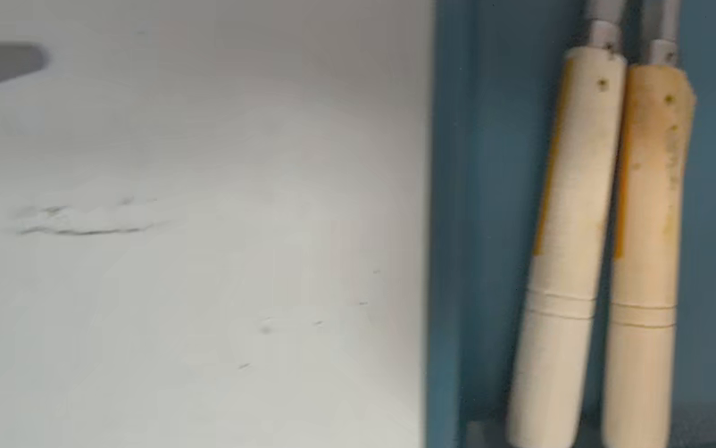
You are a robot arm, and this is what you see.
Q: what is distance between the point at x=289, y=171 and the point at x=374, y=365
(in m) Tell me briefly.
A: distance from the point at x=289, y=171 to the point at x=374, y=365 is roughly 0.067 metres
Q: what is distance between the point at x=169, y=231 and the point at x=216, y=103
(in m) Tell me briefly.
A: distance from the point at x=169, y=231 to the point at x=216, y=103 is roughly 0.039 metres
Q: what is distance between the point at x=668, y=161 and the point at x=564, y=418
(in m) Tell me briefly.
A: distance from the point at x=668, y=161 to the point at x=564, y=418 is roughly 0.090 metres
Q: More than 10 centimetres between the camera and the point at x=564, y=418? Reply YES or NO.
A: YES.
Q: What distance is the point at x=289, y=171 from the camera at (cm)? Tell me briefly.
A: The point at x=289, y=171 has a depth from the camera of 20.5 centimetres.
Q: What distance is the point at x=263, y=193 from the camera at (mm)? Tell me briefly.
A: From the lens, the point at x=263, y=193 is about 205 millimetres away.
